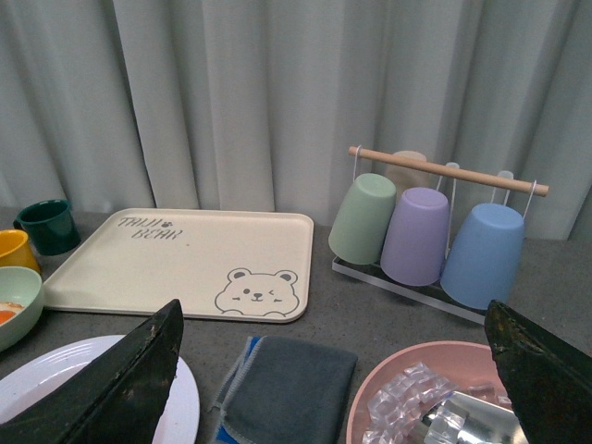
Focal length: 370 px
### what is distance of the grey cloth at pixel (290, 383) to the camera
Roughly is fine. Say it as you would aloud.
Thirty-eight centimetres.

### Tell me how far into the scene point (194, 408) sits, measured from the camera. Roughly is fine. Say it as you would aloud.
Thirty-four centimetres.

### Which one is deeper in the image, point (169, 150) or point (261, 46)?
Point (169, 150).

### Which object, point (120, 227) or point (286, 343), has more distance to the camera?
Point (120, 227).

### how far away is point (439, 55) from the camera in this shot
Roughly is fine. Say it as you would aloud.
Fifty-two centimetres.

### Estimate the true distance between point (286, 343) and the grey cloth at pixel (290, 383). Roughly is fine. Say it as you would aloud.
Five centimetres.

